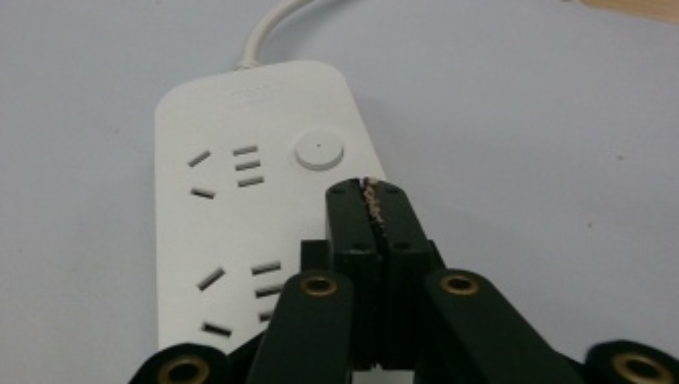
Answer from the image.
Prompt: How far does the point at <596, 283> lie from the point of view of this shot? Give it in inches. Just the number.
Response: 5.6

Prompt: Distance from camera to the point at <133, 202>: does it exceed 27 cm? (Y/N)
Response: N.

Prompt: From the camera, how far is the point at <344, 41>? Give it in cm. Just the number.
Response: 22.7

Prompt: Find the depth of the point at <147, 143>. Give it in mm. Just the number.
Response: 186

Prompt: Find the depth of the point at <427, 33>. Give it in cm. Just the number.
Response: 23.0

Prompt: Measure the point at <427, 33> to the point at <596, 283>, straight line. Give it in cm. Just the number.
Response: 14.5

